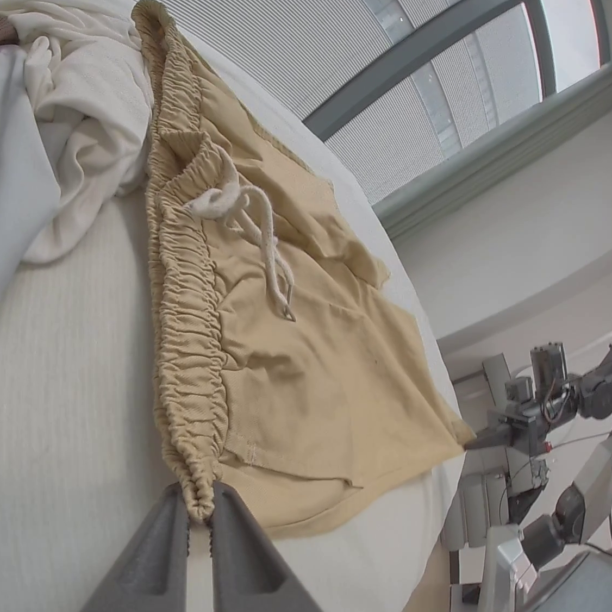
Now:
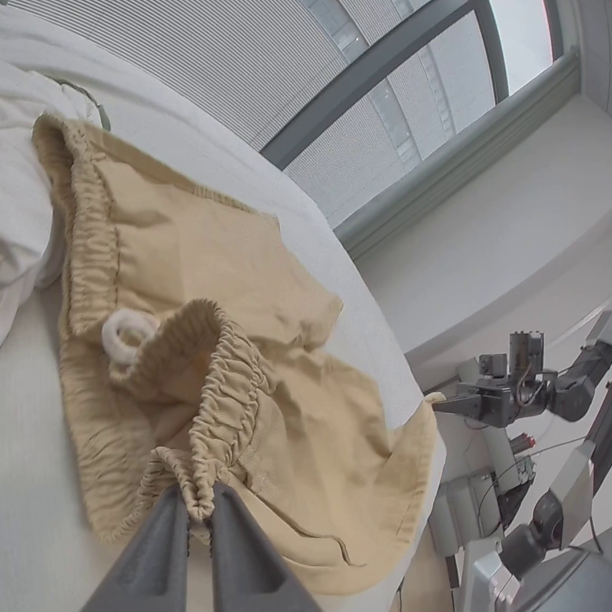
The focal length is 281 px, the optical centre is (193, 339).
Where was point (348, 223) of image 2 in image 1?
[385, 202]
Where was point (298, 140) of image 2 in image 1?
[339, 116]
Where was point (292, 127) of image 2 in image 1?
[333, 100]
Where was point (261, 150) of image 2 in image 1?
[303, 120]
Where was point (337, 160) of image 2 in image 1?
[377, 137]
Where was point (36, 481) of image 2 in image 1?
[116, 387]
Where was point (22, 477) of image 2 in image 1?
[100, 381]
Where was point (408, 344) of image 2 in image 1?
[436, 333]
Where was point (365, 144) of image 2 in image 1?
[407, 123]
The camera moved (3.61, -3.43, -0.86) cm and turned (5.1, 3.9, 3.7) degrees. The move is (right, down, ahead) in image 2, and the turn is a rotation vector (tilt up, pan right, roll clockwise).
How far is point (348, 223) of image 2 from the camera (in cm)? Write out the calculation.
In image 1: (385, 202)
Lens distortion: too large to triangulate
Estimated depth: about 153.1 cm
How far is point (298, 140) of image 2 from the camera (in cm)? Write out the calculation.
In image 1: (339, 116)
Lens distortion: too large to triangulate
Estimated depth: about 112.6 cm
